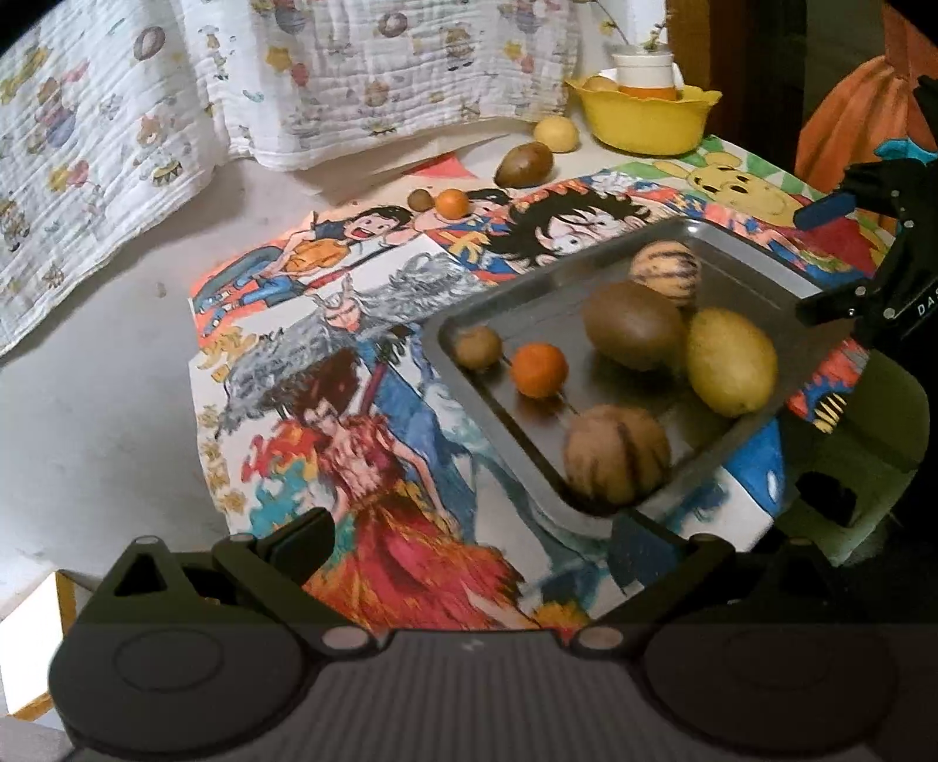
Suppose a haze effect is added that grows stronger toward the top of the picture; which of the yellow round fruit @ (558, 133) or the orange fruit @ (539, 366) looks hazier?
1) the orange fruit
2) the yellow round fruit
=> 2)
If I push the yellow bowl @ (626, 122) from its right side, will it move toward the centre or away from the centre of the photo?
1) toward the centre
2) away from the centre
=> 1)
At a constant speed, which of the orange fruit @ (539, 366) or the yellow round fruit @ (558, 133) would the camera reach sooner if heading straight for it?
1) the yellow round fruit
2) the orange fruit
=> 2)
